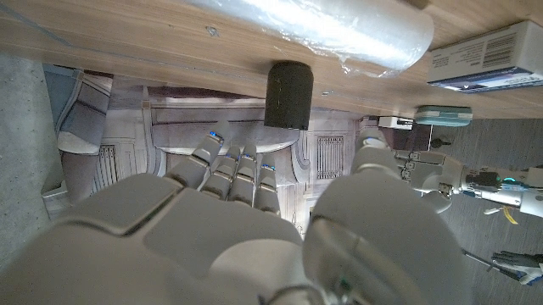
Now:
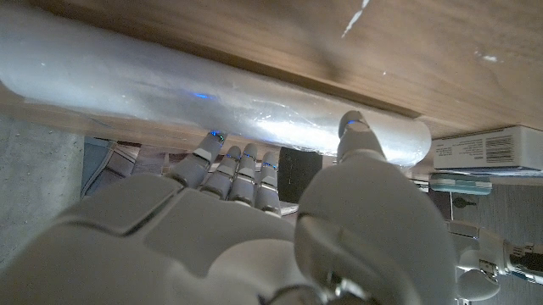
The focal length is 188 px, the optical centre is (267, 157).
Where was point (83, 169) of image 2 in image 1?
[51, 102]
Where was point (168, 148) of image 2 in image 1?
[144, 80]
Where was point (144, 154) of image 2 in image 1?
[119, 86]
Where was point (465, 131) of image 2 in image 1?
[468, 34]
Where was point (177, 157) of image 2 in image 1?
[157, 90]
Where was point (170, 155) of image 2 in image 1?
[149, 88]
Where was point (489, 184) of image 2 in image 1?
[471, 115]
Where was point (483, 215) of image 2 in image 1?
[454, 154]
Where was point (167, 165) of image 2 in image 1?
[147, 99]
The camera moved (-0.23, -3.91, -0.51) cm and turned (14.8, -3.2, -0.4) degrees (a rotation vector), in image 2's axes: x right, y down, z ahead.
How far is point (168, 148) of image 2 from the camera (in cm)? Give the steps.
Match in image 1: (144, 80)
Lens distortion: small, but non-square pixels can throw off triangulation
Depth ~ 70.9 cm
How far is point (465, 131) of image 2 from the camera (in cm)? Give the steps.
Match in image 1: (468, 34)
Lens distortion: small, but non-square pixels can throw off triangulation
Depth ~ 21.8 cm
